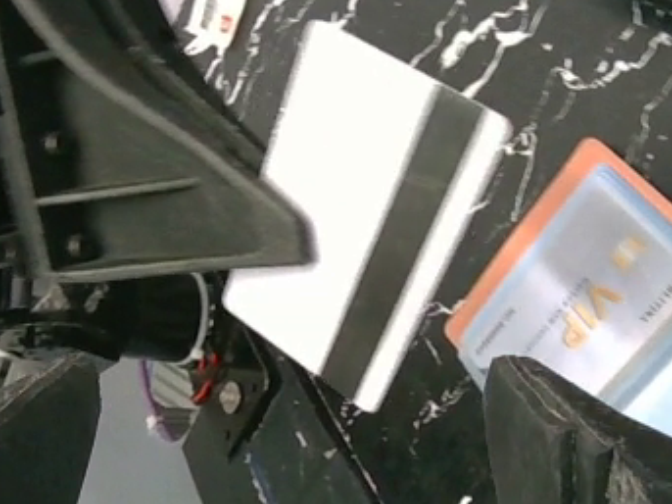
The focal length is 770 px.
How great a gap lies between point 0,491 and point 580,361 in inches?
8.50

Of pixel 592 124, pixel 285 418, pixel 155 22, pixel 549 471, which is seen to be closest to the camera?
pixel 549 471

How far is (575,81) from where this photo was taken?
313 millimetres

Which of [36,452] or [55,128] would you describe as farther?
[55,128]

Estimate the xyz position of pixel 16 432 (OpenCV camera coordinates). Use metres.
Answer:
(-0.044, 0.025, 0.106)

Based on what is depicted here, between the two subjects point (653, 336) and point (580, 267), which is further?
point (580, 267)

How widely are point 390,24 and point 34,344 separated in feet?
0.866

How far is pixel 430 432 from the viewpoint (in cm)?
34.2

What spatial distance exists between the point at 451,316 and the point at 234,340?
0.629 feet

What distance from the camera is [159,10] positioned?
230 mm

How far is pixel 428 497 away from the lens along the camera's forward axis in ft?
1.099

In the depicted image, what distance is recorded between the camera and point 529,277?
0.296m

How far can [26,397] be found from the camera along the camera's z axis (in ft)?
0.370

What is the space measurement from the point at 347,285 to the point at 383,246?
15 millimetres

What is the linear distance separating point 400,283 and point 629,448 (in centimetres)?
9.4

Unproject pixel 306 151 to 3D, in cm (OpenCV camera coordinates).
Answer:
(-0.7, -2.4, 18.9)

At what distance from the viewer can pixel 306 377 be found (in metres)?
0.429

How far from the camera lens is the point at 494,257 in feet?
1.080

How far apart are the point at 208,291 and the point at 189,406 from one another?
0.088m

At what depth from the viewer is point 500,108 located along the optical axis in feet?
1.126

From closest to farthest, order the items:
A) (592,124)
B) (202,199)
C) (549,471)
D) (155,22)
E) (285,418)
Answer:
1. (549,471)
2. (202,199)
3. (155,22)
4. (592,124)
5. (285,418)

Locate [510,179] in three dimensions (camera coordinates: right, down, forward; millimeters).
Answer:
(75, -31, 331)

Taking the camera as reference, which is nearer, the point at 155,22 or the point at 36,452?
the point at 36,452
